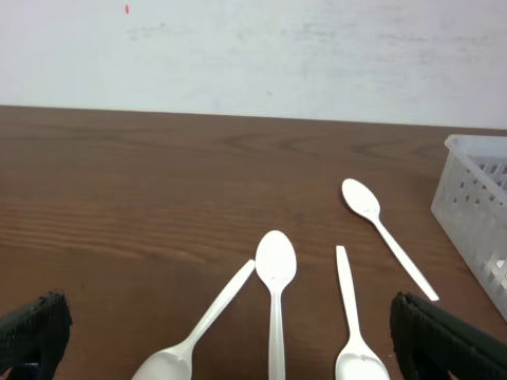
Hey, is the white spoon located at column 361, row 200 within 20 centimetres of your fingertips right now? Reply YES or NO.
NO
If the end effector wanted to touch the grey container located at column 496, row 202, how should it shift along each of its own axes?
right: 22.2 centimetres, down: 5.9 centimetres, forward: 17.5 centimetres
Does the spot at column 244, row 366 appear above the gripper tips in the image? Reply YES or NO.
NO
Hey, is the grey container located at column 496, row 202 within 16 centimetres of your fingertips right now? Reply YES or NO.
NO
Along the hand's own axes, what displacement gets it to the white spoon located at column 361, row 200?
right: 15.6 centimetres, down: 11.1 centimetres, forward: 27.9 centimetres
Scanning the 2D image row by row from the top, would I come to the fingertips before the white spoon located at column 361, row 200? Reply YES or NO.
NO
